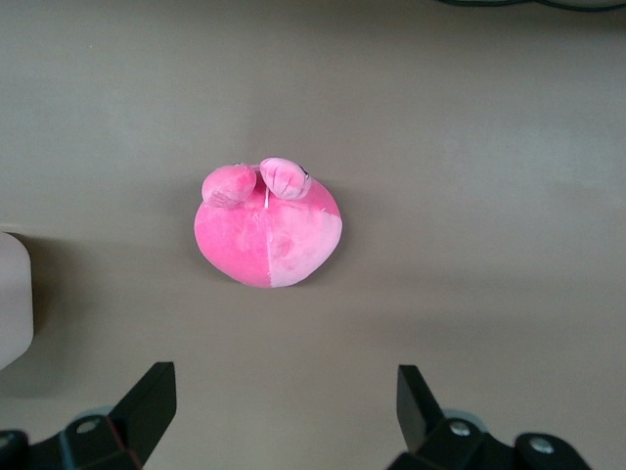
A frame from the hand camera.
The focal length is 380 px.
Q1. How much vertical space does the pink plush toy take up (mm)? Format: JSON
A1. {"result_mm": 176}

